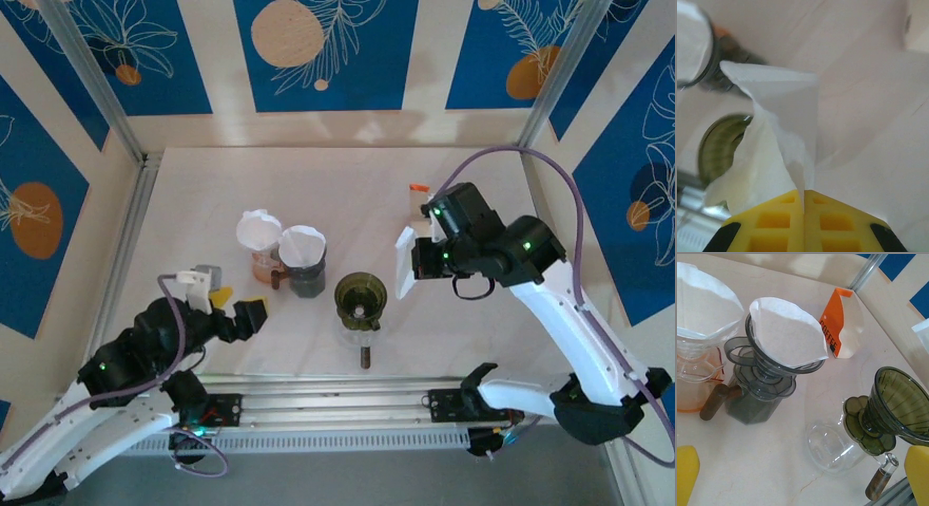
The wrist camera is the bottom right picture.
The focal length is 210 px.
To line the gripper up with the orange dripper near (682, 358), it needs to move 14.8cm left.
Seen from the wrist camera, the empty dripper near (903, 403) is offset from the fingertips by 15.1cm right.
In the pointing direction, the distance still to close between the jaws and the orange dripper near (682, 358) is 17.3cm.
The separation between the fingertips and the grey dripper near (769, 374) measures 17.8cm.
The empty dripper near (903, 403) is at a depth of 30.1cm.
